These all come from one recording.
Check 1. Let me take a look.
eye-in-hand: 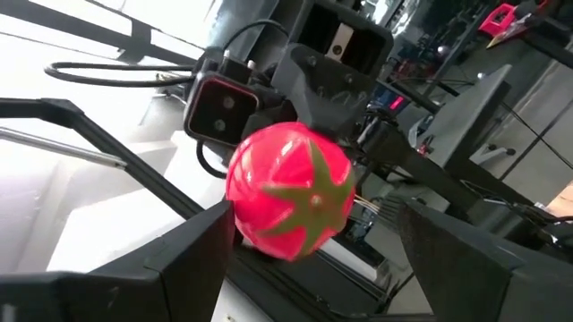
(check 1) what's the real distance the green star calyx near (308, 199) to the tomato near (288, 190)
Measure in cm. about 0.8 cm
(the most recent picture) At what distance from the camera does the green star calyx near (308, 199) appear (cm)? about 10.1 cm
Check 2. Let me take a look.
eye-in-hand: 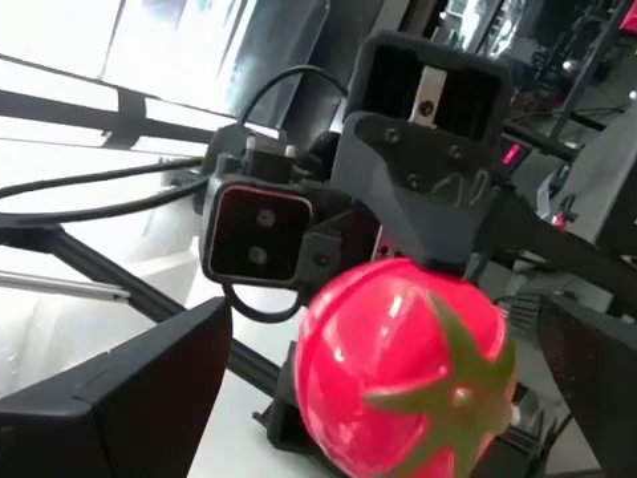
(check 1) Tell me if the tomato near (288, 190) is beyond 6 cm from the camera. yes
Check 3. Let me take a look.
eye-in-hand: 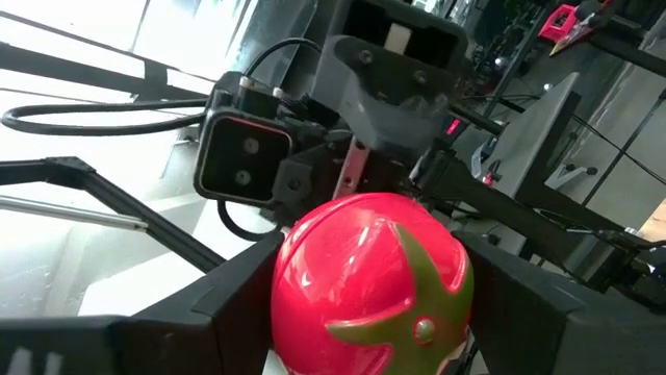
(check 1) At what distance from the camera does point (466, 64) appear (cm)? about 353.9 cm
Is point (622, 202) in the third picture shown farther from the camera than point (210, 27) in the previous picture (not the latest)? no
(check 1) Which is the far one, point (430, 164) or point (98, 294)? point (430, 164)
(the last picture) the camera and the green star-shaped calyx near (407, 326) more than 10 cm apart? no
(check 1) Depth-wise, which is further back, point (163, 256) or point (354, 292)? point (354, 292)
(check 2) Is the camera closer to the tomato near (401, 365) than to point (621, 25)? yes
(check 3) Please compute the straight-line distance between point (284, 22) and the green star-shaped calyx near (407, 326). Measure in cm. about 361.4 cm
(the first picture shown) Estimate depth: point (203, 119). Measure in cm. about 19.8 cm
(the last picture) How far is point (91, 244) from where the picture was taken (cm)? about 248.9 cm
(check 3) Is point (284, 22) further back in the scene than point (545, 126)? yes
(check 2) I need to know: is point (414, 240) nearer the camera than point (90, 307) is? yes
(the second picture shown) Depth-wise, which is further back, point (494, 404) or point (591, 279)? point (591, 279)
